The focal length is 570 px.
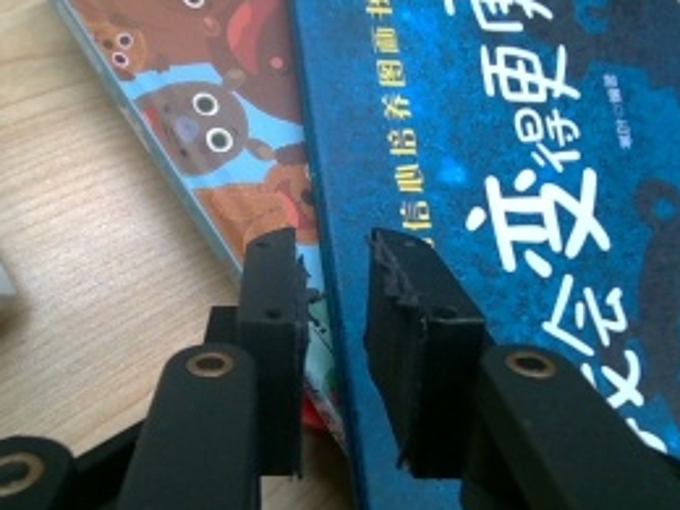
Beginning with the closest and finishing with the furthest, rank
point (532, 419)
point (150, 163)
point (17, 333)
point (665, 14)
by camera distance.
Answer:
point (532, 419), point (17, 333), point (150, 163), point (665, 14)

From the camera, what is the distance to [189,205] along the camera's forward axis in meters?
0.130

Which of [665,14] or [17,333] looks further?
[665,14]

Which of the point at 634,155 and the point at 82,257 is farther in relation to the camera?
the point at 634,155

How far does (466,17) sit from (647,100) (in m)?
0.059

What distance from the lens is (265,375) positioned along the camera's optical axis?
76mm

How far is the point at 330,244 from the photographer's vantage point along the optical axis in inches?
5.07

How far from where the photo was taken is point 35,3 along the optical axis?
146 mm

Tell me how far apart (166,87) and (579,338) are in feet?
0.381

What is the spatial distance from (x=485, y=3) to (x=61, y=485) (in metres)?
0.157

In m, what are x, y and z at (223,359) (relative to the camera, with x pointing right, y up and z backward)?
(-0.015, -0.013, -0.070)

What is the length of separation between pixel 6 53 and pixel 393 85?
0.100 meters

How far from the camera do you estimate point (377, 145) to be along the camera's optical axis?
0.454 ft

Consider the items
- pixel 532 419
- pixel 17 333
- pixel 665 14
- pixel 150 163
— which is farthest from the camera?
pixel 665 14

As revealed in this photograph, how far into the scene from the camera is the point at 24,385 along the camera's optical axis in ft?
0.403

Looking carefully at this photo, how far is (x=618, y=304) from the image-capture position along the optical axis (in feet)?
0.495

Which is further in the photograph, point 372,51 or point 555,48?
point 555,48

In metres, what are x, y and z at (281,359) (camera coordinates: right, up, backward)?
(-0.008, -0.014, -0.075)

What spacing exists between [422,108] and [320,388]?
7.3 centimetres

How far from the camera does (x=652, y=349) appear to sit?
0.151 metres

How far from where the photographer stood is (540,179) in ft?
0.500

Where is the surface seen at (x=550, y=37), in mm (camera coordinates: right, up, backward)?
(58, 60, -167)

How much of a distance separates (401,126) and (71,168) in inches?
3.29
